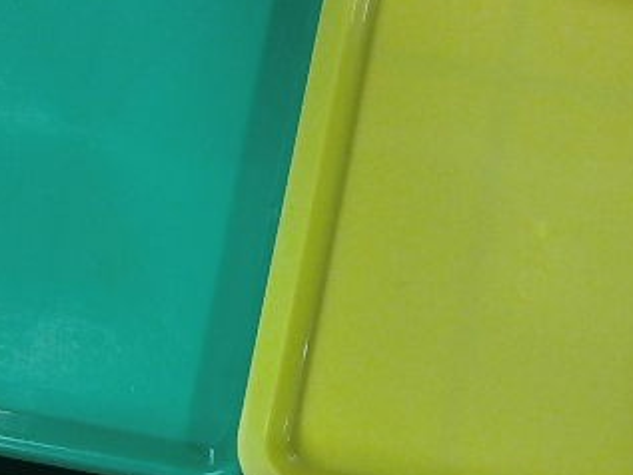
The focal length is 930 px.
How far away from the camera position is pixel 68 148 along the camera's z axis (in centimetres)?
48.7

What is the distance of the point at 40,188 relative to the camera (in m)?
0.483

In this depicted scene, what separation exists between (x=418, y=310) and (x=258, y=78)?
0.479 ft

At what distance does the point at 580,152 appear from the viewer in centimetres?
48.6

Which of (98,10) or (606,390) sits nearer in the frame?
(606,390)

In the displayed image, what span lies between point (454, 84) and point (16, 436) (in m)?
0.281

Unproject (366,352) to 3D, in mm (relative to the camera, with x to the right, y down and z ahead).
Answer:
(25, 58, 466)

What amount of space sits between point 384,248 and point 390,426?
91 mm

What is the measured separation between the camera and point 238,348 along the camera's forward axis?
46.7cm

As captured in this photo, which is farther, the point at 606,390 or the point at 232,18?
the point at 232,18

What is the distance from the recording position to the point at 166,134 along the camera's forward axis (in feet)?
1.601

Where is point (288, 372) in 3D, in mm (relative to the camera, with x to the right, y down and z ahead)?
(-14, 66, 450)

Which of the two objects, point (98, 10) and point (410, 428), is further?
point (98, 10)

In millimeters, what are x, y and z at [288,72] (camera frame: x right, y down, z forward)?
(-14, -85, 494)

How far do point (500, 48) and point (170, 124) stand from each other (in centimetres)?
17.6

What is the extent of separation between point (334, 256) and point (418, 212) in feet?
0.160

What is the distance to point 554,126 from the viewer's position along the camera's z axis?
48.8cm

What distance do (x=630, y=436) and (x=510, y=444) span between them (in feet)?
0.201

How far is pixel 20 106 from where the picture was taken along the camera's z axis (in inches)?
19.30

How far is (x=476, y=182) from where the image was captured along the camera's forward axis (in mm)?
483

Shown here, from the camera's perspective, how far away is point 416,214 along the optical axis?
0.479 meters
